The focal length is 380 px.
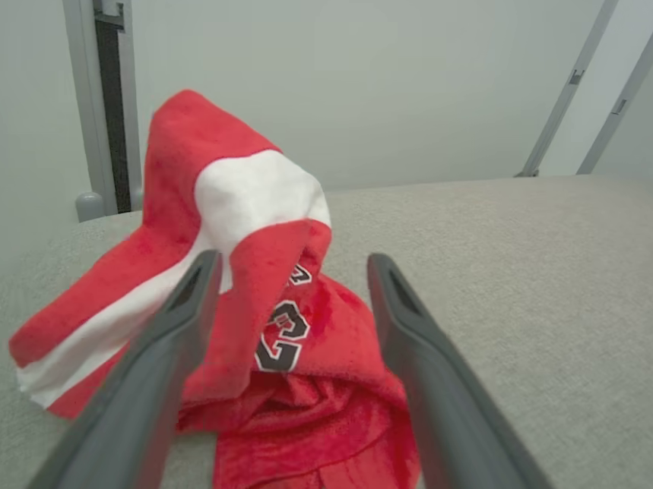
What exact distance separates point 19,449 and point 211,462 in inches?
3.78

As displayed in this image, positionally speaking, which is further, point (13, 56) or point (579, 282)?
point (13, 56)

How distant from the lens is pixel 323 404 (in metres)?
0.160

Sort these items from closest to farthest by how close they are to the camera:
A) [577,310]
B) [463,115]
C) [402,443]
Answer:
1. [402,443]
2. [577,310]
3. [463,115]

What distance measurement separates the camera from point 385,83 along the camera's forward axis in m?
0.704

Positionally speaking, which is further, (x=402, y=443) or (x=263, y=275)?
(x=402, y=443)

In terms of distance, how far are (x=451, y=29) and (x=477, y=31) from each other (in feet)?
0.227

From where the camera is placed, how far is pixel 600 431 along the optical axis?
0.685 ft

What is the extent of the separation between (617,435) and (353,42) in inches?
24.35

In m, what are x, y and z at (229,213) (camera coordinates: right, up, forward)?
(-0.037, 0.011, 0.137)

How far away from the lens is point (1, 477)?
0.155 meters

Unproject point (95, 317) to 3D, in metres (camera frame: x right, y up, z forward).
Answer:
(-0.093, -0.029, 0.142)

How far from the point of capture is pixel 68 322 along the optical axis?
0.462 ft

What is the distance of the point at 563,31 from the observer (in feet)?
2.850

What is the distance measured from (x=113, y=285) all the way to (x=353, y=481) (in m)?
0.130

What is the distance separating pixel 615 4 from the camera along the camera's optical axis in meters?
0.803

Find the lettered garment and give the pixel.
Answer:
[284,331]

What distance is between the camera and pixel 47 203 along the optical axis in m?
0.513
